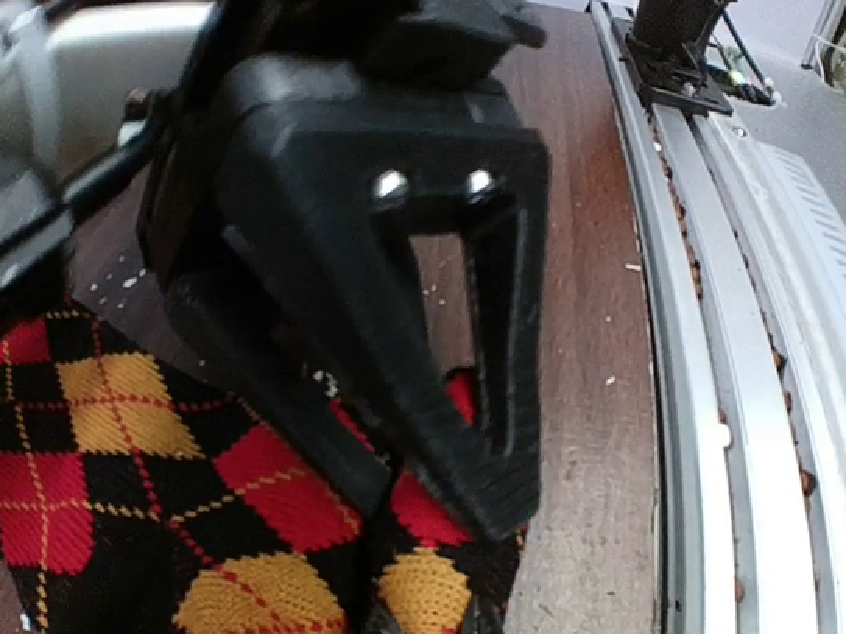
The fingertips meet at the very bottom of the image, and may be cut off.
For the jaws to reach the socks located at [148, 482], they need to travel 7.0 centimetres left, 1.1 centimetres up and 2.6 centimetres forward.
